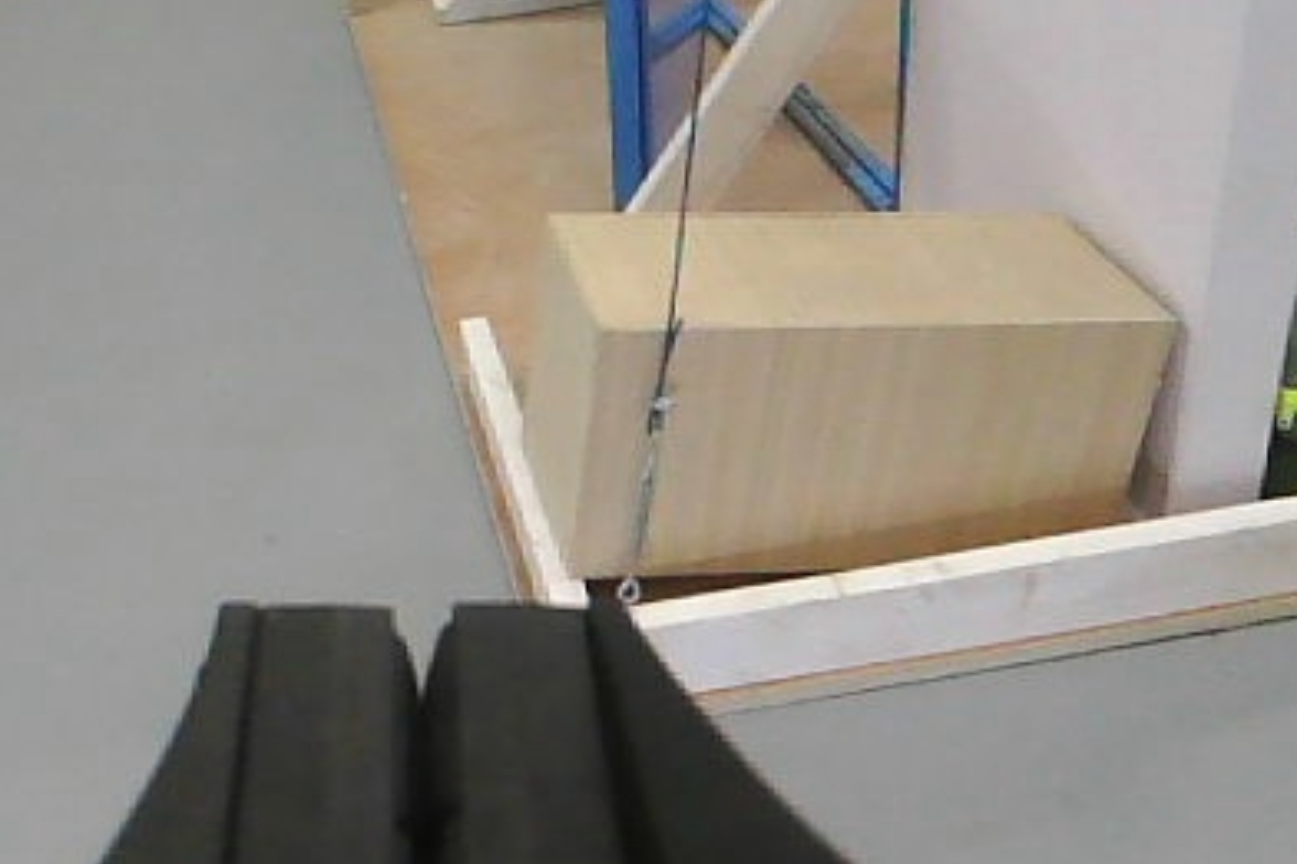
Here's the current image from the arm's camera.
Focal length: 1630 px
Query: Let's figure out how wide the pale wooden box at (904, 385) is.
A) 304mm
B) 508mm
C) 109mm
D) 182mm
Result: A) 304mm
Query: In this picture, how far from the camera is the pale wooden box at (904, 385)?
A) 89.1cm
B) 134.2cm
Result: B) 134.2cm
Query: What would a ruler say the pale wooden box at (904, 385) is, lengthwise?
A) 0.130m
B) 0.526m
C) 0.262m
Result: B) 0.526m
